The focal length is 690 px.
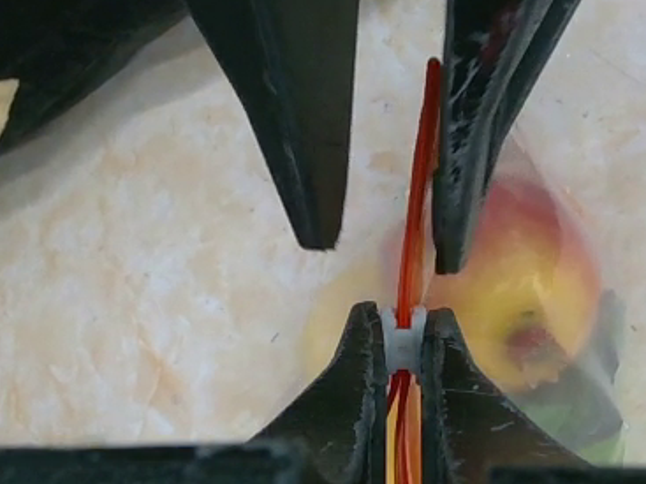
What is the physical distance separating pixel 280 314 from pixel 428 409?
342 millimetres

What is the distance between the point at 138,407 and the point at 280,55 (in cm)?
39.9

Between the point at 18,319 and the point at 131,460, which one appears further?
the point at 18,319

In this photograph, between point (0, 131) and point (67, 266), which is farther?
point (67, 266)

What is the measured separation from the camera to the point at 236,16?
0.351 ft

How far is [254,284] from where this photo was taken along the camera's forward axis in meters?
0.442

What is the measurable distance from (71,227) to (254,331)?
0.175m

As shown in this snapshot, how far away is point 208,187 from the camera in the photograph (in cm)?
47.0

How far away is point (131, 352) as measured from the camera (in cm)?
47.8

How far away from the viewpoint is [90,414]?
1.595 feet

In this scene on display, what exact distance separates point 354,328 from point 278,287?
0.994ft

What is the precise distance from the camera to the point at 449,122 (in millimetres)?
110

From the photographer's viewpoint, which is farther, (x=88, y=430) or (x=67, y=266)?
(x=67, y=266)

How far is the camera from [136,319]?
0.481 metres

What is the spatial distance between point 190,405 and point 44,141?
0.790ft

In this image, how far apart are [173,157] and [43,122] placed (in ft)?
0.348

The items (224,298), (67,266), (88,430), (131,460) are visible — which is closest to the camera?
(131,460)

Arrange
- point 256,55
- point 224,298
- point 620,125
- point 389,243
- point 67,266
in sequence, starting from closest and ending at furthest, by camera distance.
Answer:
1. point 256,55
2. point 620,125
3. point 389,243
4. point 224,298
5. point 67,266

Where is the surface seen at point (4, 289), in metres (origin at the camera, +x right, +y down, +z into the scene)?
(-0.235, 0.035, 0.542)

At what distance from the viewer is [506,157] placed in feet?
1.242

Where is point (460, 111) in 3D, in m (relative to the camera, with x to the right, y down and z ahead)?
(0.022, -0.021, 0.108)

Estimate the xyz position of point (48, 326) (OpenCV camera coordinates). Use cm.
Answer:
(-19.4, 6.0, 51.6)

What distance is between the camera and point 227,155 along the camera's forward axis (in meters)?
0.467
